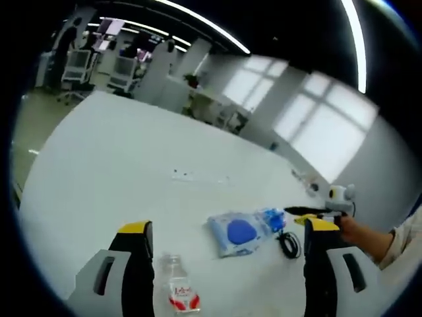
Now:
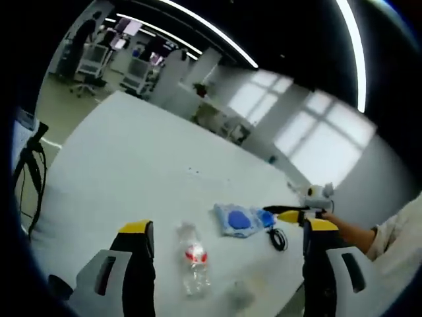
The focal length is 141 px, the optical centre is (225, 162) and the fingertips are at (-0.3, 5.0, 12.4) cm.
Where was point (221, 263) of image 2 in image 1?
[221, 293]
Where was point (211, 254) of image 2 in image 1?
[207, 283]
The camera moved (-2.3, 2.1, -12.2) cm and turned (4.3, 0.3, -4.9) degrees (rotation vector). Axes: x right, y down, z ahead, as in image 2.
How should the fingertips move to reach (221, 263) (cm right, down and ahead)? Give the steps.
Same point in image 1: (221, 293)
Lens distortion: too large to triangulate
Estimated depth ≈ 29.4 cm
Right of the camera ≈ -0.8 cm
Down from the camera ≈ 25.7 cm
Offset = (right, down, depth) - fingertips = (-0.8, 25.7, 29.4) - (-0.3, 5.0, 12.4) = (-0.5, 20.7, 17.0) cm
Between the fingers? no
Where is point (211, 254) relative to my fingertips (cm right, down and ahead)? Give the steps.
Same point in image 1: (207, 283)
Lens distortion: too large to triangulate
Estimated depth ≈ 30.1 cm
Right of the camera ≈ -3.3 cm
Down from the camera ≈ 23.2 cm
Offset = (right, down, depth) - fingertips = (-3.3, 23.2, 30.1) - (-0.3, 5.0, 12.4) = (-3.0, 18.2, 17.7) cm
Between the fingers? no
